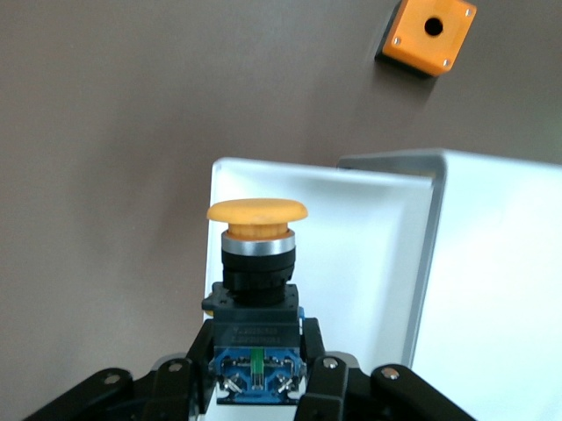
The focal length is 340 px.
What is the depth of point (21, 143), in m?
0.446
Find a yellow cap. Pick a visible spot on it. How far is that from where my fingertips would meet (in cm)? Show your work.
Where the fingertips would meet: at (260, 335), depth ≈ 16.4 cm
Yellow cap: at (252, 218), depth ≈ 12.5 cm
Forward = object depth - fingertip depth = 12.5 - 16.4 = -3.9 cm
Right of the fingertips ≈ 0.0 cm
Down from the fingertips ≈ -5.7 cm
Straight-line distance = √(forward² + right² + down²) = √((-3.9)² + 0.0² + (-5.7)²) = 6.9 cm
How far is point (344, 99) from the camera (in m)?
0.452
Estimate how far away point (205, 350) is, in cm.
13.0
